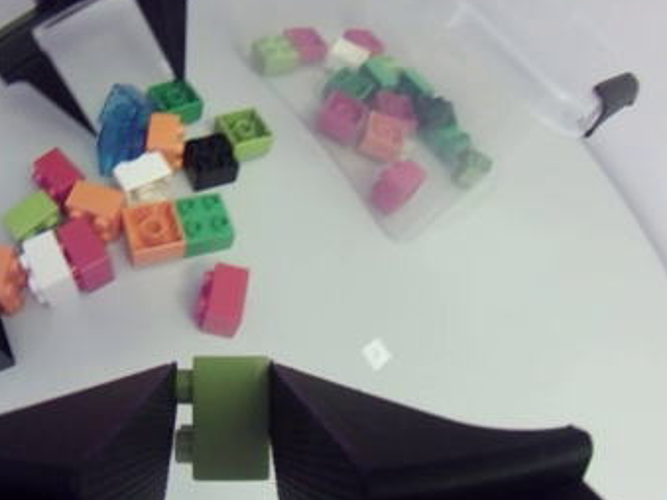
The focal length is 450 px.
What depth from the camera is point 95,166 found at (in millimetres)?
272

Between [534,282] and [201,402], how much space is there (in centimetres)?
33.9

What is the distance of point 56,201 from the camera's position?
0.23 meters

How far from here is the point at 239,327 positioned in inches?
10.06

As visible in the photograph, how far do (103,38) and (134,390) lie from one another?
0.38 m

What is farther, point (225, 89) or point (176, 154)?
point (225, 89)

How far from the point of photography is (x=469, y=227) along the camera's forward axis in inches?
14.36

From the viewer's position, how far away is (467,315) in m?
0.32

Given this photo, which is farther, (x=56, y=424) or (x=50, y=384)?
(x=50, y=384)

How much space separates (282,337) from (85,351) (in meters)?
0.12

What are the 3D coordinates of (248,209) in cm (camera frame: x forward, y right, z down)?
(29.7, -5.7, -2.7)

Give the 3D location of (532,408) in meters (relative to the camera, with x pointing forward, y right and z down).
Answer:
(0.304, 0.157, 0.116)

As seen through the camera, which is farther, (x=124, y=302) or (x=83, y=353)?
(x=124, y=302)

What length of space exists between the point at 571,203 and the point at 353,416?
1.548 ft

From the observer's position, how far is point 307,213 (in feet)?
1.03

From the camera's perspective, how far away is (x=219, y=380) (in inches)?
3.86

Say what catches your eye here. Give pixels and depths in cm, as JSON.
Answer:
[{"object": "olive-green duplo brick", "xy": [231, 426], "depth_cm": 9.8}]

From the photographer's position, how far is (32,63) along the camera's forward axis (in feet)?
0.67
